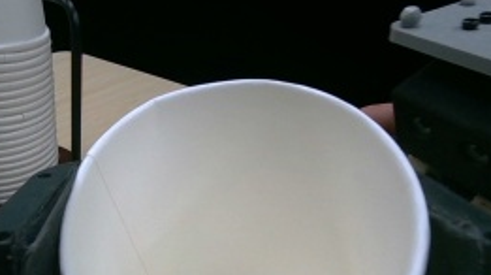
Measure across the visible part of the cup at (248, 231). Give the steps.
Real span ≈ 6.4 cm
Edge pixels: (63, 231), (427, 231)
Span in the image = 427 - 63 = 364 px
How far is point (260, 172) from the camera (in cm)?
10.8
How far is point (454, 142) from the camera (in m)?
0.12
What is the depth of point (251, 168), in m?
0.11
